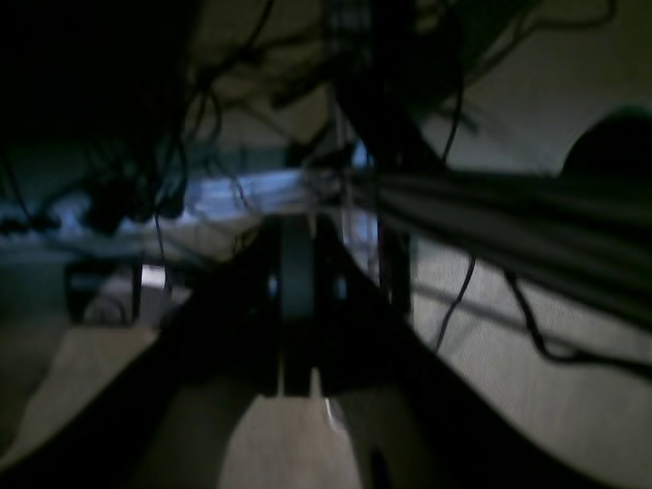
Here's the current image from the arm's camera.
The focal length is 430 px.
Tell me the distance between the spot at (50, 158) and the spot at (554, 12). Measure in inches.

25.0 in

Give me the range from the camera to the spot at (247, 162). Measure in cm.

52.0 cm or so.

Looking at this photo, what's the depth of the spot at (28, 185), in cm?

Around 47.2 cm.

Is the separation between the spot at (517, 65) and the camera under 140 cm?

Yes

